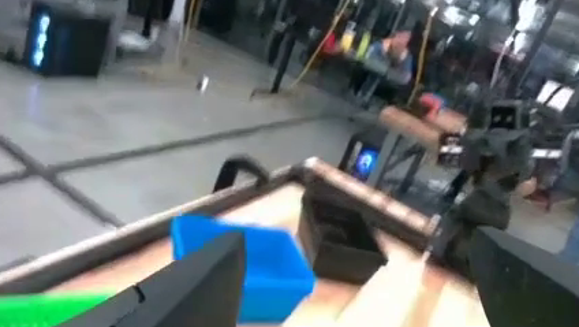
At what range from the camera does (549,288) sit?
72mm

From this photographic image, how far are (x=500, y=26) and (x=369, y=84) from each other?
162.6cm

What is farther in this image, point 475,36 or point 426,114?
point 475,36

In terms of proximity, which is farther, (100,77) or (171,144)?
(100,77)

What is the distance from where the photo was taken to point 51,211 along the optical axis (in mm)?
1996

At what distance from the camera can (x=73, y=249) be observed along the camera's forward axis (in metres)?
0.51

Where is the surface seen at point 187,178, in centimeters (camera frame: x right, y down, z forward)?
(-61.5, 9.3, 274.1)

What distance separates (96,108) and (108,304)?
343.6cm

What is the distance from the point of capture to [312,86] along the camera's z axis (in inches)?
227.76

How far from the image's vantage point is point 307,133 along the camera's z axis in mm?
4509

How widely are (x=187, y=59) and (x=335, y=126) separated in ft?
6.42

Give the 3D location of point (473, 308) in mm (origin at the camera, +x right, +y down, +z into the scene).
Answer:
(309, 244, 719)

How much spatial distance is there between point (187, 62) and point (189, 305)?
5522 mm

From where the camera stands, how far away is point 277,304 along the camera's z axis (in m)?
0.50

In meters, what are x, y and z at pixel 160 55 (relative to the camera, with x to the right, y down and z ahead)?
(-1.401, -1.177, 4.941)

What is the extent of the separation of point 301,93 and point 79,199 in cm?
397.2

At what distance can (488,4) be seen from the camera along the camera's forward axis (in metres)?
4.53

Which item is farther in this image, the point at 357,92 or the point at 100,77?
the point at 357,92

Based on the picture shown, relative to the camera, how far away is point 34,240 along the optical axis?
1797 mm

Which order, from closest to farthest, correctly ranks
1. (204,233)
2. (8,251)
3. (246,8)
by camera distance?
(204,233) < (8,251) < (246,8)

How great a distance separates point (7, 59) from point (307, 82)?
3343 millimetres

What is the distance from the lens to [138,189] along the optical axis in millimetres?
2422

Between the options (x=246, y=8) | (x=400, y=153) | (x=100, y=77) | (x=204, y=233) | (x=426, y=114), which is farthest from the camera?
(x=246, y=8)
